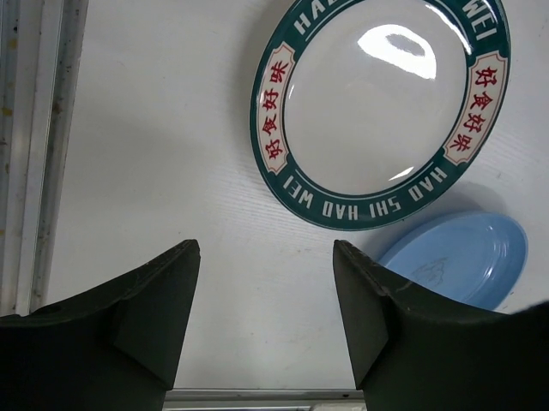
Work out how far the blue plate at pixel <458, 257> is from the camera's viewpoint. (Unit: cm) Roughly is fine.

37cm

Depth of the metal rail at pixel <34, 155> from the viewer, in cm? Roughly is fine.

22cm

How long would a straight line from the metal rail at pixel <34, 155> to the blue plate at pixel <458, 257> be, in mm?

400mm

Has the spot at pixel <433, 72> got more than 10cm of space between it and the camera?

Yes

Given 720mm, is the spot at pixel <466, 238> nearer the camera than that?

Yes

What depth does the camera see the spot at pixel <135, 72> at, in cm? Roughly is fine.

21cm

